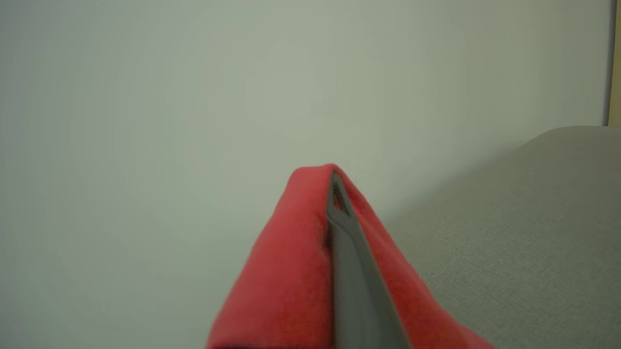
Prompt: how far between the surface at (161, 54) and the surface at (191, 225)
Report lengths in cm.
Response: 30.2

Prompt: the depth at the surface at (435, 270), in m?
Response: 0.302

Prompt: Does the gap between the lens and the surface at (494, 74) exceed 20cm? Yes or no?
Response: Yes.

